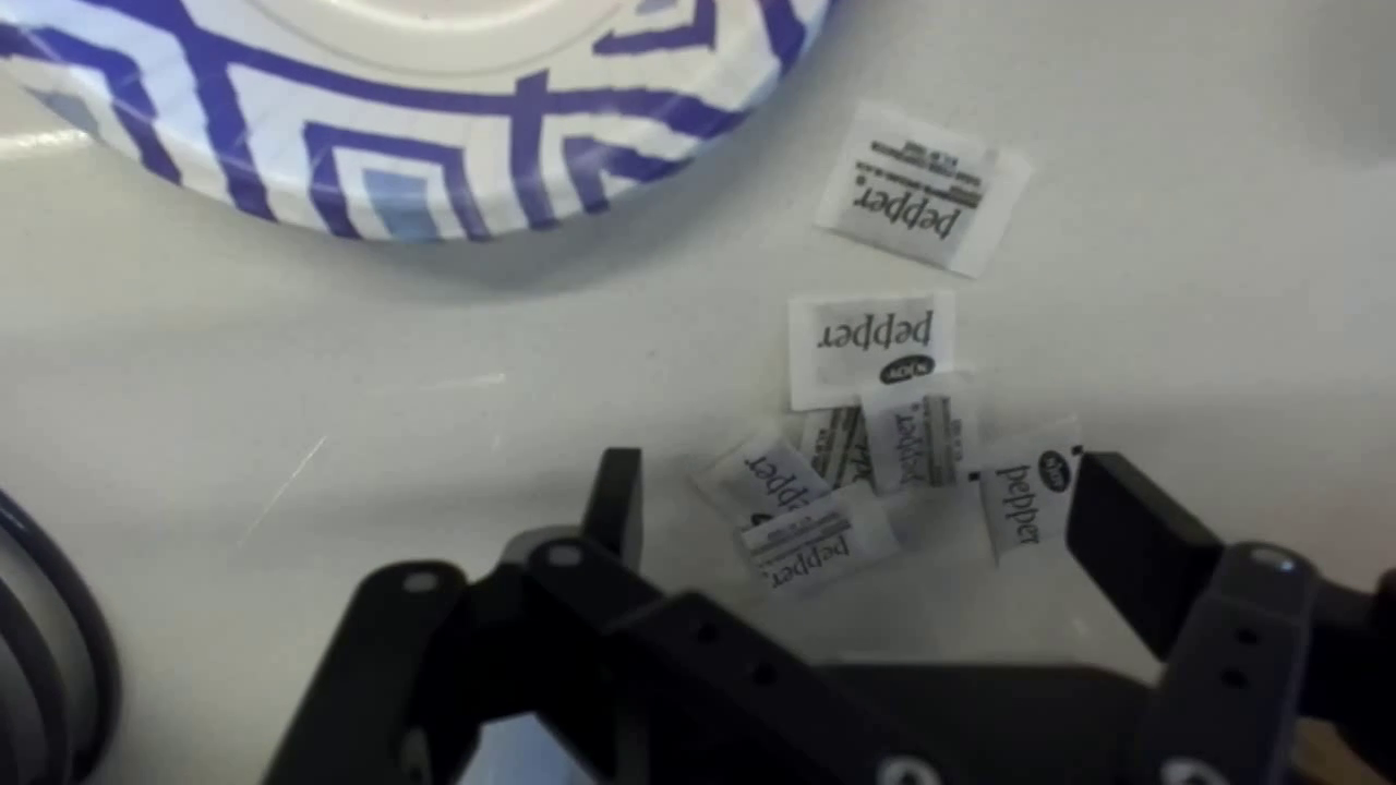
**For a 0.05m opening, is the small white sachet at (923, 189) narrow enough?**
yes

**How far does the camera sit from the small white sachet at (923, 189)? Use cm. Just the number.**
16.3

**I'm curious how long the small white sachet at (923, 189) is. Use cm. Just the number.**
3.9

